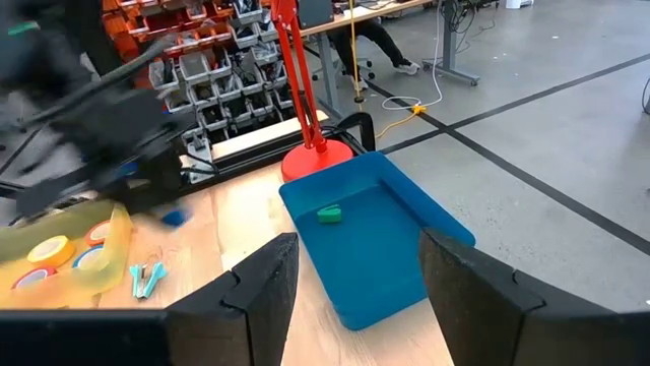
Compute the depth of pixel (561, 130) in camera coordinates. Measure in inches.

82.1 inches.

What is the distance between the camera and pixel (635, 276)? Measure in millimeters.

1244 millimeters.

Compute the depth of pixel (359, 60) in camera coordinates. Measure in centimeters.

356.1 centimeters.

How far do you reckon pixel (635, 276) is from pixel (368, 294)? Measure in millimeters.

1404 millimeters.

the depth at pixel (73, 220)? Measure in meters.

0.606 meters.

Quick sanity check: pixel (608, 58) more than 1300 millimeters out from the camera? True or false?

True.

